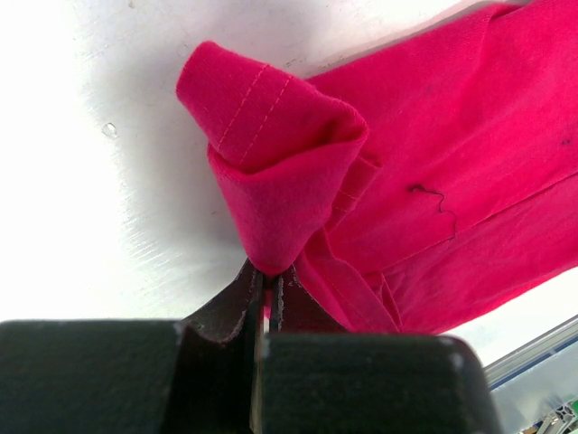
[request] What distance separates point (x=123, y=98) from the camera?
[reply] Around 98 millimeters.
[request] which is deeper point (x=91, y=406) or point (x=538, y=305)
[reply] I'd go with point (x=538, y=305).
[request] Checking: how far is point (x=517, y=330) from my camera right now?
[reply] 345 millimeters from the camera.
